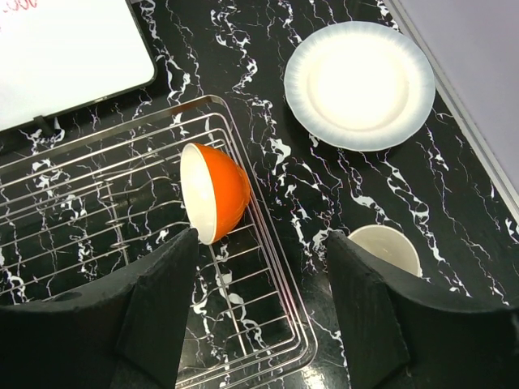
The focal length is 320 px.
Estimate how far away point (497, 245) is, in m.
0.42
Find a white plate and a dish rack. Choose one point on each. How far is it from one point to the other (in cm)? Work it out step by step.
White plate: at (359, 80), depth ≈ 47.3 cm
Dish rack: at (92, 203), depth ≈ 45.8 cm
Difference across the image ≈ 43.2 cm
Depth difference = 47.3 - 45.8 = 1.5 cm
Distance = √(difference across the image² + depth difference²) = √(43.2² + 1.5²) = 43.2 cm
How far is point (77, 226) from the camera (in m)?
0.45
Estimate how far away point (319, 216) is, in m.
0.44
